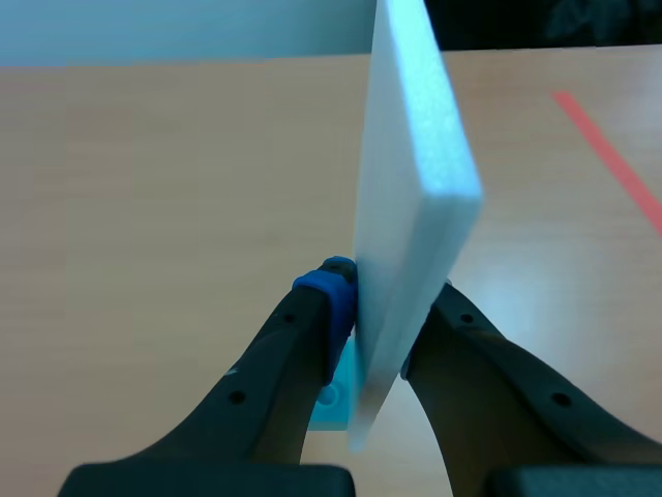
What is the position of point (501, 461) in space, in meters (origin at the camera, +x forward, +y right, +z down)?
(0.072, 0.030, 0.037)

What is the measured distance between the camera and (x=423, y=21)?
2.87 inches

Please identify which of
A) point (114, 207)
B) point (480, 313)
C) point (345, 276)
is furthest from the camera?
point (114, 207)

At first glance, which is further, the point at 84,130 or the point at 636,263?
the point at 84,130

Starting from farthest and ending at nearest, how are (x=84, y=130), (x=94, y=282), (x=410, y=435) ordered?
(x=84, y=130), (x=94, y=282), (x=410, y=435)

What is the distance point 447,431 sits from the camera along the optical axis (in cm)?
9.4

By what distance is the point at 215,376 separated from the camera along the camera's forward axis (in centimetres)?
23.1

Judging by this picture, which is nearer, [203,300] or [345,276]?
[345,276]

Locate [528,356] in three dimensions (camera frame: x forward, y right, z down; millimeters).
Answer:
(76, 36, 19)

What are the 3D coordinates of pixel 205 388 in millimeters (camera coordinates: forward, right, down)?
(226, -72, 74)

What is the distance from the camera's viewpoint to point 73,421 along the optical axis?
215 mm

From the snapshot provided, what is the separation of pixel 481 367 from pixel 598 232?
0.915 feet

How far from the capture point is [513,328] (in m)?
0.250

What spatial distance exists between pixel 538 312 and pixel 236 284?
0.195 meters

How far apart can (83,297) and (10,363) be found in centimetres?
5.1

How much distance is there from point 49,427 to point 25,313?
80 millimetres

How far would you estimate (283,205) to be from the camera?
0.308m

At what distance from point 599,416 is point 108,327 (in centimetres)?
25.9

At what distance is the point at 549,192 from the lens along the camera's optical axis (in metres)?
0.322

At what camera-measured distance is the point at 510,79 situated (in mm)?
419

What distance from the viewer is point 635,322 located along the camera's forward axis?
0.836 ft

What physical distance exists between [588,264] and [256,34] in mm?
640

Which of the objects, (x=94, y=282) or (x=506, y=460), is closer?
(x=506, y=460)
